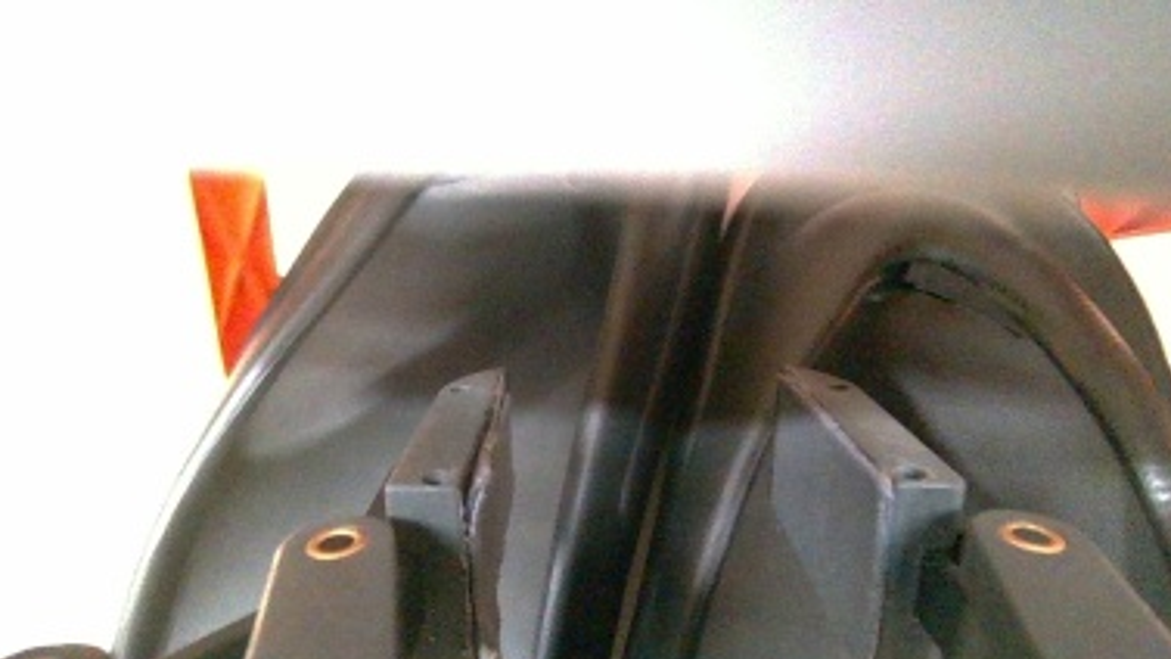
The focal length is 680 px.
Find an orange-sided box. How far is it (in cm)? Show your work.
Pixel: (234, 259)
Edges: (208, 273), (276, 261)
Apparent size = √((276 - 208)² + (273 - 261)²) = 69 px
Physical size ≈ 1.7 cm
Distance = focal length · physical size / apparent size = 680 · 1.7 / 69 = 16.8 cm
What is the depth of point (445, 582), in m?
0.072
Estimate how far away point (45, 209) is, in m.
0.248
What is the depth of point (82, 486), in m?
0.193
